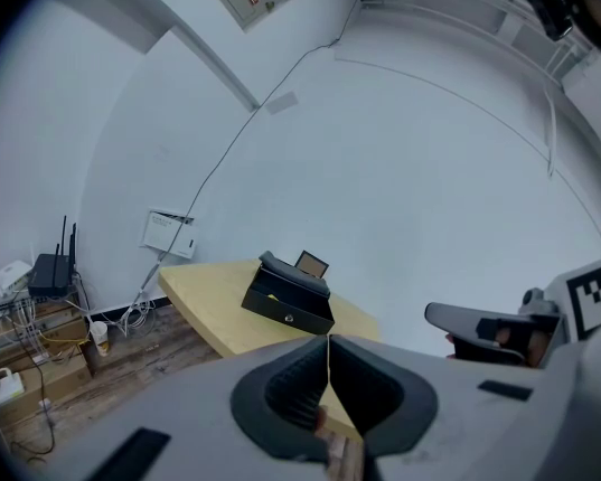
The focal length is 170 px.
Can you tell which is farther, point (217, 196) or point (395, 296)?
point (217, 196)

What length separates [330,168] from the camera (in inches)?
32.19

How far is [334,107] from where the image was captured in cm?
83.0

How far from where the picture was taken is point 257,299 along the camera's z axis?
0.38 meters

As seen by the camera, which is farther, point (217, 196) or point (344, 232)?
point (217, 196)

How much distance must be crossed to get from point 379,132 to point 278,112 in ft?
2.14

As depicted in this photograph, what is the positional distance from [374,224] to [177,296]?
756mm

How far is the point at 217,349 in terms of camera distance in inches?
10.39

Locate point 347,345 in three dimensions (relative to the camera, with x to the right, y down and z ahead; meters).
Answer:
(0.025, 0.060, 0.083)

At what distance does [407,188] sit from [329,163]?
407 millimetres

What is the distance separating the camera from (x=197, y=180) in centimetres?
89.0

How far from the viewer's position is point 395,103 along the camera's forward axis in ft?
2.32

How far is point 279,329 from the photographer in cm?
36.6

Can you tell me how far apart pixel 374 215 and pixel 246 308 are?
65.0 cm

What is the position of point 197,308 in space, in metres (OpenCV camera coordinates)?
(-0.211, 0.133, 0.306)

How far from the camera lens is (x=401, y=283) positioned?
66.8 centimetres

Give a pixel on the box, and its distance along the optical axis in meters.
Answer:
(288, 298), 0.510 meters

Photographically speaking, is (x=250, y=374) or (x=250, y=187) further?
(x=250, y=187)
